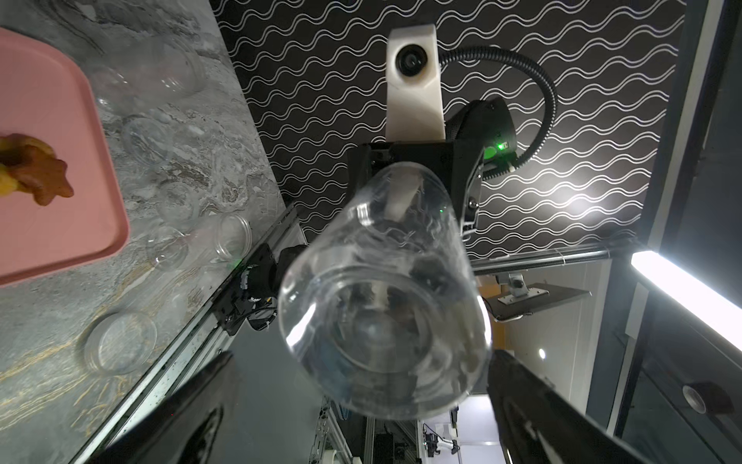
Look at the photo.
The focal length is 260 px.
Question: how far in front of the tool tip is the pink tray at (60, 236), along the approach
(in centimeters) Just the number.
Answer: 17.0

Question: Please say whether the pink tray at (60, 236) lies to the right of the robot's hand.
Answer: no

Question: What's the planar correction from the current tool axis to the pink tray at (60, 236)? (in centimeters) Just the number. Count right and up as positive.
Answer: [-31.6, -4.8]

